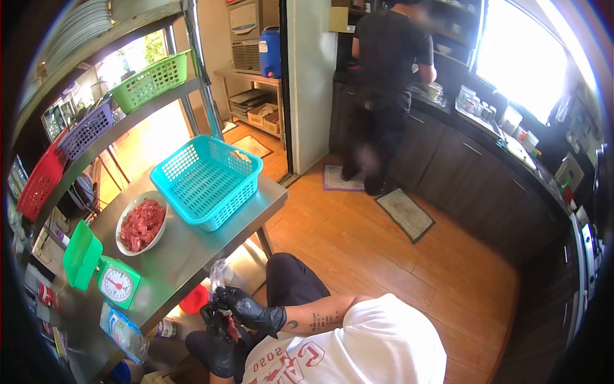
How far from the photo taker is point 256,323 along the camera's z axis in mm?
315

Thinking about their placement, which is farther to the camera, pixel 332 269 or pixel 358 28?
pixel 332 269

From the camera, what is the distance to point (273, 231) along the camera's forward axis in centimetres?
139.9

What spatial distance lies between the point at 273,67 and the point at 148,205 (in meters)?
1.28

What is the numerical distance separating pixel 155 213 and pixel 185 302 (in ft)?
1.64

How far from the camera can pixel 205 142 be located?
624mm

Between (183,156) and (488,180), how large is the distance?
1.89 m

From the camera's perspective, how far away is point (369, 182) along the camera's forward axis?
5.193ft

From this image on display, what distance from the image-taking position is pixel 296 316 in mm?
347

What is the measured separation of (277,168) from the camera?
1817mm

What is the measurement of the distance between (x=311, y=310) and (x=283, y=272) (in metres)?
0.29

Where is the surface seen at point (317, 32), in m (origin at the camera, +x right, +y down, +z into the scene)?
(0.054, -1.029, 0.937)

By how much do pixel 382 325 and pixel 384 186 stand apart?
1524 mm

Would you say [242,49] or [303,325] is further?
[242,49]

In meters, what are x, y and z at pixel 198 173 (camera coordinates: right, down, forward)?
(-0.387, -0.073, 0.611)

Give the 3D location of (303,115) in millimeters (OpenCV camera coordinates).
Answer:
(-39, -555, 1301)

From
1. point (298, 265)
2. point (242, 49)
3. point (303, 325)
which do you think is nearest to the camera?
point (303, 325)

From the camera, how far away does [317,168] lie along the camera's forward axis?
187.2cm

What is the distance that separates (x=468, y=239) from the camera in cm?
127.3

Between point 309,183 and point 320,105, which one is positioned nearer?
point 320,105

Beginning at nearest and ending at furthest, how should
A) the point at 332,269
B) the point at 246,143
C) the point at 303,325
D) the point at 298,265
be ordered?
the point at 303,325 → the point at 298,265 → the point at 332,269 → the point at 246,143

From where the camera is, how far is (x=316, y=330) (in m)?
0.35

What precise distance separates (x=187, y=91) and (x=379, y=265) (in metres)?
1.36
